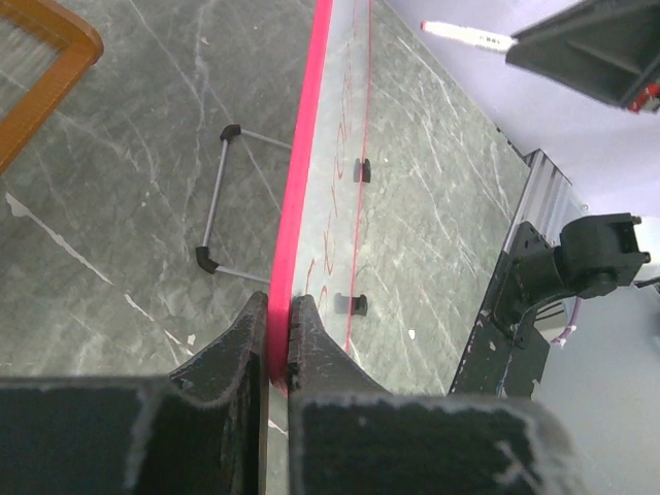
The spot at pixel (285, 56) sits 0.519 m from the camera.
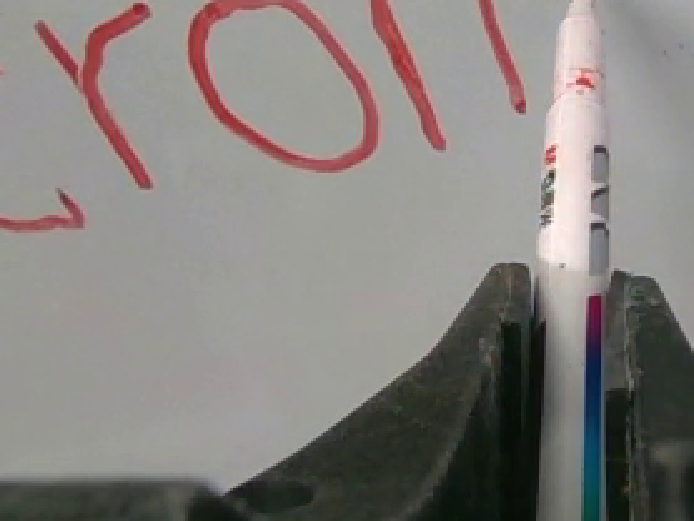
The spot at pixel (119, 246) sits 0.244 m from the camera.
